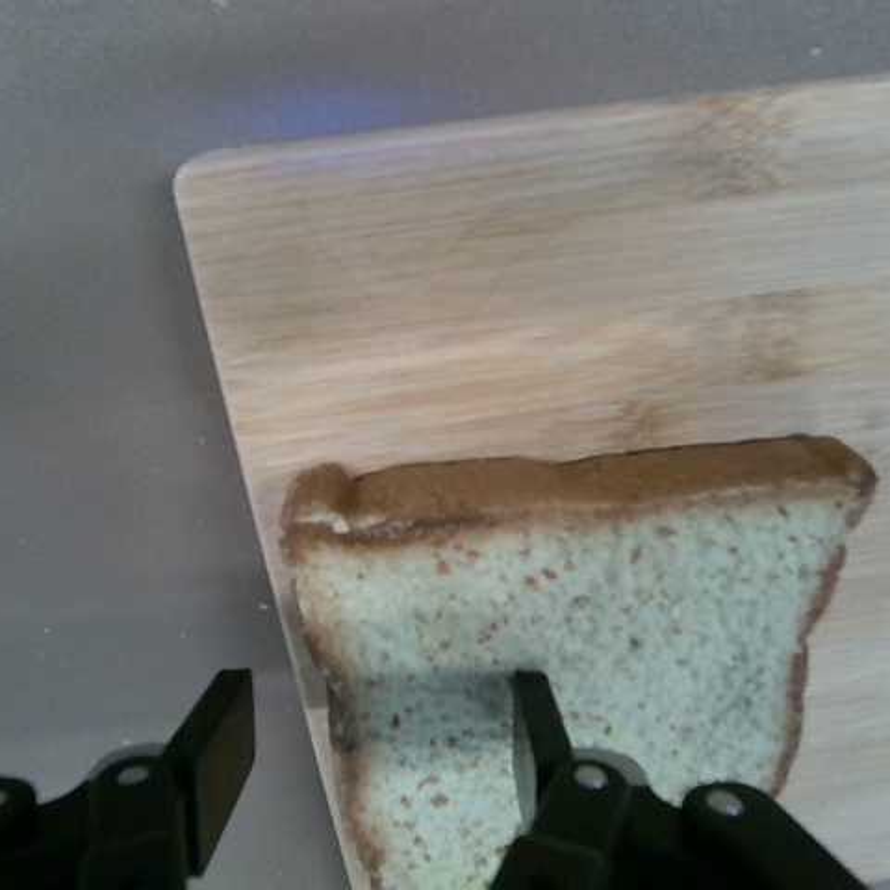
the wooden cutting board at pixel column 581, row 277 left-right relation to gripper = right
